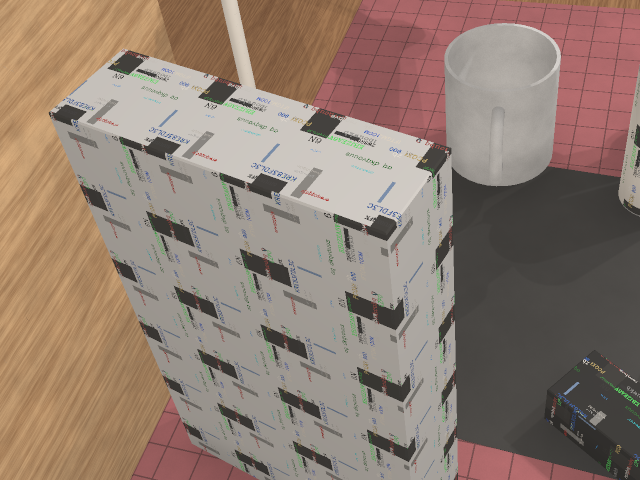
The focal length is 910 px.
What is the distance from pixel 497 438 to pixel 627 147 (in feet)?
0.827

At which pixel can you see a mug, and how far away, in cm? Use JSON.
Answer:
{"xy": [501, 109], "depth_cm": 70.2}

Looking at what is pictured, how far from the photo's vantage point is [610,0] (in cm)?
215.2

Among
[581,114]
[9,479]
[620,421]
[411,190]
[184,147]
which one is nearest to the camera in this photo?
[411,190]

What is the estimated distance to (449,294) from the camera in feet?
1.408

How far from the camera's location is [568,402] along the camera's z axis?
0.578 metres

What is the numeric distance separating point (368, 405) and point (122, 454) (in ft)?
2.717

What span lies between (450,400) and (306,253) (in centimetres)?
16.0

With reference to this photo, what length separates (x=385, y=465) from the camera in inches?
18.92

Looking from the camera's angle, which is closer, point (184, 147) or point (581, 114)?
point (184, 147)

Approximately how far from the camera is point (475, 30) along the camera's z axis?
2.473ft

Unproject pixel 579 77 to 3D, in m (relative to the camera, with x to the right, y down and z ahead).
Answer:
(0.244, -0.153, 0.853)

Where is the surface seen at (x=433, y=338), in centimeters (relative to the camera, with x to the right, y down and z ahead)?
(5.4, 4.7, 43.0)

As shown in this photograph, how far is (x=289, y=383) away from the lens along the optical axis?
47.6 cm

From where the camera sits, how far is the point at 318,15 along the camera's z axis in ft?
7.411

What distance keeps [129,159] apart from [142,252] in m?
0.073

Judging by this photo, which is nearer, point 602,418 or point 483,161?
point 602,418

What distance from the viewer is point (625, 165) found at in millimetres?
707
